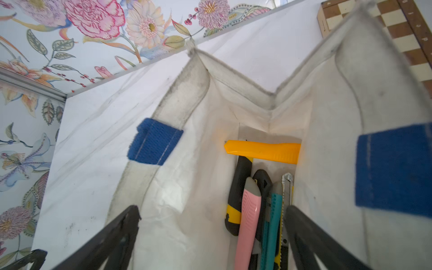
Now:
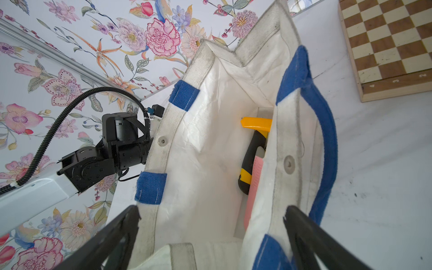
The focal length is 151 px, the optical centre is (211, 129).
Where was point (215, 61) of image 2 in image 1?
[210, 86]
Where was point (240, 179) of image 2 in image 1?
[228, 219]
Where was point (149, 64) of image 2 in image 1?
[75, 48]
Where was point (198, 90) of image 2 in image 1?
[180, 132]
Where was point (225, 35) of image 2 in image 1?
[188, 22]
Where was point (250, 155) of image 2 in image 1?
[237, 187]
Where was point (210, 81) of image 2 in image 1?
[201, 115]
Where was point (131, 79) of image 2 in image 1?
[46, 67]
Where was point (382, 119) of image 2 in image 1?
hidden
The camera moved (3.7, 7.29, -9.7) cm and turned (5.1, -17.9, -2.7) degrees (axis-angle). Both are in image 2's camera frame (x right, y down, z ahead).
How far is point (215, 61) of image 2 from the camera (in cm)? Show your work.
In image 1: (210, 86)
Lens distortion: small, but non-square pixels can throw off triangulation
Depth by eye ≈ 23.2 cm
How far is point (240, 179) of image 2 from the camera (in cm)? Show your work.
In image 1: (228, 219)
Lens distortion: small, but non-square pixels can throw off triangulation
Depth by eye ≈ 32.7 cm
